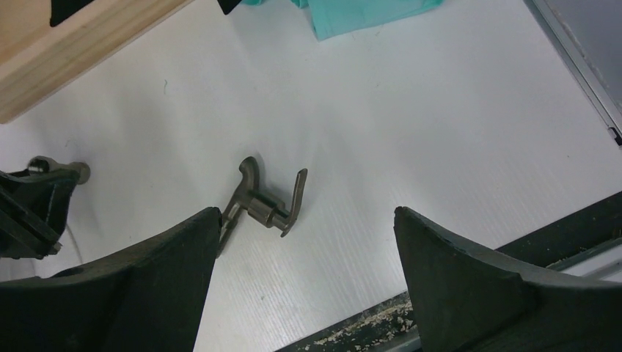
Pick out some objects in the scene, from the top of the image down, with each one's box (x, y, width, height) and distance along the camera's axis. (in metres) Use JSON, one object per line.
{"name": "wooden box", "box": [0, 0, 190, 123], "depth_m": 0.322}
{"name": "gray metal door handle", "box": [218, 156, 89, 100], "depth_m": 0.297}

